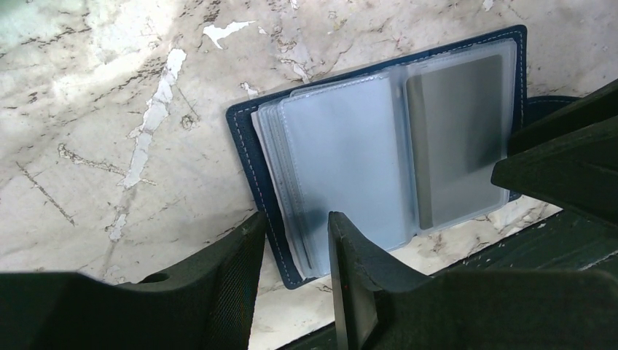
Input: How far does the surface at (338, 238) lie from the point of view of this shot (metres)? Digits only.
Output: 0.109
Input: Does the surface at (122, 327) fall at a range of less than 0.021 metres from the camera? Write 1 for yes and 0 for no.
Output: 0
